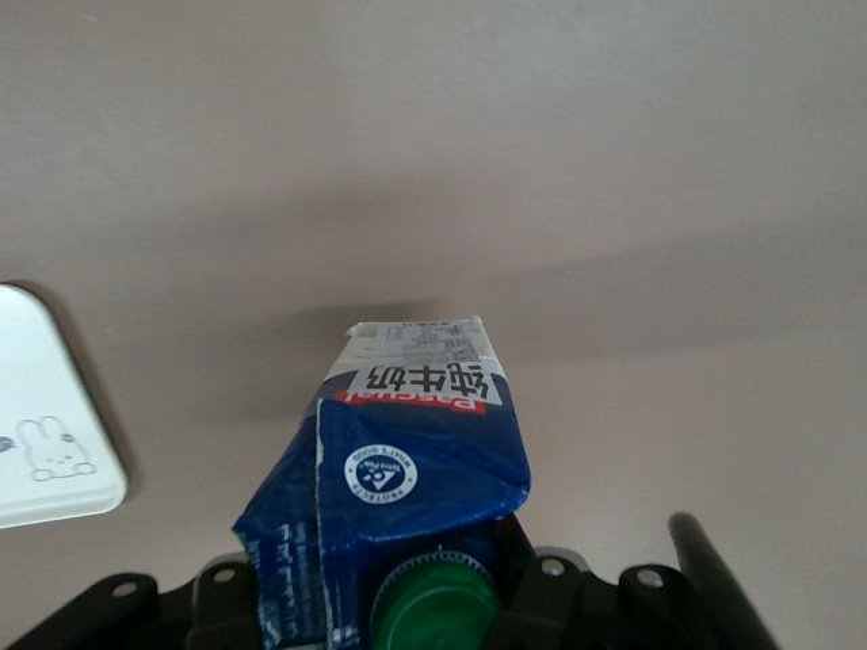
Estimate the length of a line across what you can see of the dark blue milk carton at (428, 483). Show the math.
Real span ≈ 6.6 cm
Endpoints: (258, 490), (528, 480)
Apparent span = √((528 - 258)² + (490 - 480)²) = 270 px
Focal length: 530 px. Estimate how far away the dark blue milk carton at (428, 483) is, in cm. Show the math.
Distance from the camera = focal length × real span / apparent span = 530 × 6.6 / 270 = 13.0 cm
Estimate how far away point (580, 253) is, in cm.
39.6
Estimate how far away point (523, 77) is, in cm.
35.1
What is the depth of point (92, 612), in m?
0.099
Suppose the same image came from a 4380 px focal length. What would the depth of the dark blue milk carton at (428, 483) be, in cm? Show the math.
Distance from the camera = focal length × real span / apparent span = 4380 × 6.6 / 270 = 107.1 cm
